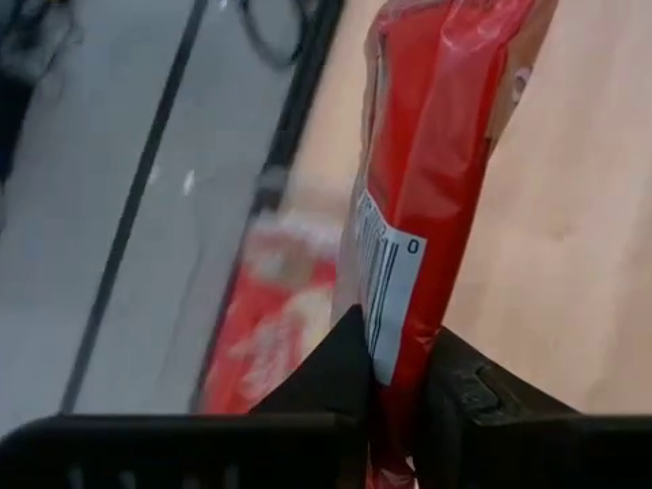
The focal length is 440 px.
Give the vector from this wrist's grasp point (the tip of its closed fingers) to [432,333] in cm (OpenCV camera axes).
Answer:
(0.2, -0.5, -3.6)

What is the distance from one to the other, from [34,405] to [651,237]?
2056mm

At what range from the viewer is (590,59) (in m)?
0.337

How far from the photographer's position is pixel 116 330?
5.295 ft

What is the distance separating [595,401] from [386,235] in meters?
0.310

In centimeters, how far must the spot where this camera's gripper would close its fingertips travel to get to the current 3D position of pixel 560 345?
26.3

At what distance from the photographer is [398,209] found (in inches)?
2.75

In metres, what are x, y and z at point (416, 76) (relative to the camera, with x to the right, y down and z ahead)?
(0.015, -0.028, 0.072)

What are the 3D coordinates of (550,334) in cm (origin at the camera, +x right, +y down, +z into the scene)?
(16.7, 6.7, 31.7)

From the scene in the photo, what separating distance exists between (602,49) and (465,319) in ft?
0.787

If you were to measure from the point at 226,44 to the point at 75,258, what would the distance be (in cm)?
100.6

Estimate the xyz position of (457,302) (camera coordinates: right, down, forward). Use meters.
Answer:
(0.106, 0.046, 0.348)

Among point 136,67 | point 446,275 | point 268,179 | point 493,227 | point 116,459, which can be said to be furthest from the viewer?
point 136,67

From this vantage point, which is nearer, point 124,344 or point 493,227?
point 493,227

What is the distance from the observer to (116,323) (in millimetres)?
1620

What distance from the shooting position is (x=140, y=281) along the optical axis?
1605 mm

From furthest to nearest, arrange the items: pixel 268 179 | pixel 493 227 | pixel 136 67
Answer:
pixel 136 67 → pixel 268 179 → pixel 493 227

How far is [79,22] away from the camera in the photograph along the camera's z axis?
1989mm

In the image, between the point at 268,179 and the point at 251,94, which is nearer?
the point at 268,179

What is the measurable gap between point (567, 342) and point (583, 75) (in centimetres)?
21.0

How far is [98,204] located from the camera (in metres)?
1.757

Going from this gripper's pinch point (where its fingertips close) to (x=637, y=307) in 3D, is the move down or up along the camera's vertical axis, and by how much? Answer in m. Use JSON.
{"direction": "down", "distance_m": 0.025}

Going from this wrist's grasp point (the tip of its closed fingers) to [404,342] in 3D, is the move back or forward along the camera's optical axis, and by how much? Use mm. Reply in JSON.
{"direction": "back", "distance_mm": 36}

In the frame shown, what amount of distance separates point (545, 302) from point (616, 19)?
23.1cm

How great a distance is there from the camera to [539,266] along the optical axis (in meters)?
0.327

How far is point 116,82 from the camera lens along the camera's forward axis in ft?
6.002
